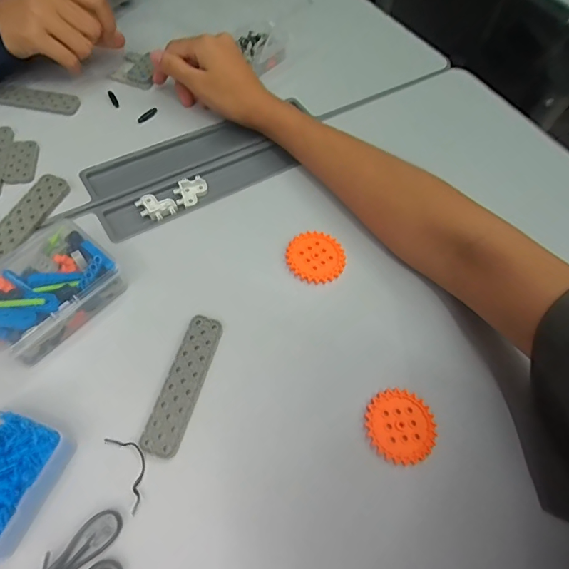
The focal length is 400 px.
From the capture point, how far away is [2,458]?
23.5 centimetres

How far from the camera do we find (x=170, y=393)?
276mm

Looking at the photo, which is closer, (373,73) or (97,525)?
(97,525)

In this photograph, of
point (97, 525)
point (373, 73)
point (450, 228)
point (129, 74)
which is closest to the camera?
point (97, 525)

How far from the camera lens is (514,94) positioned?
0.928m

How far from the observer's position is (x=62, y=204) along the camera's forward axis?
0.345 meters

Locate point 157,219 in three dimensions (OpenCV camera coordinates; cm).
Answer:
(-11.2, -5.8, 35.2)

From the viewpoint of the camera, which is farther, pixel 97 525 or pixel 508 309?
pixel 508 309

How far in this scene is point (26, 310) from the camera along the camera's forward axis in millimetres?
274

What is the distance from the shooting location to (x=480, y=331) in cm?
32.4

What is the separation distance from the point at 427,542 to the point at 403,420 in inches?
2.91

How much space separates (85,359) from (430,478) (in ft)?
0.827

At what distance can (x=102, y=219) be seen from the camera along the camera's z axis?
0.346m

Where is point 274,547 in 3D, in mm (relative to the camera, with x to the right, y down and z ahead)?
(-6, 162, 245)

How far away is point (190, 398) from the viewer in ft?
0.908

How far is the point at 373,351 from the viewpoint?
315 millimetres

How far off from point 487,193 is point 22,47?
0.652 metres

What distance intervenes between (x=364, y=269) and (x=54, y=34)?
0.366 meters

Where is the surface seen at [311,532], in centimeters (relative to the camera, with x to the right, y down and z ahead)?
(1.7, 15.7, 25.2)

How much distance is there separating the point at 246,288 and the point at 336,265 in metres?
0.079

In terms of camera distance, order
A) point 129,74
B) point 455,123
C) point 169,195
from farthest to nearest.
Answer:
point 455,123 > point 129,74 > point 169,195

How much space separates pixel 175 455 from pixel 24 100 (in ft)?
1.260
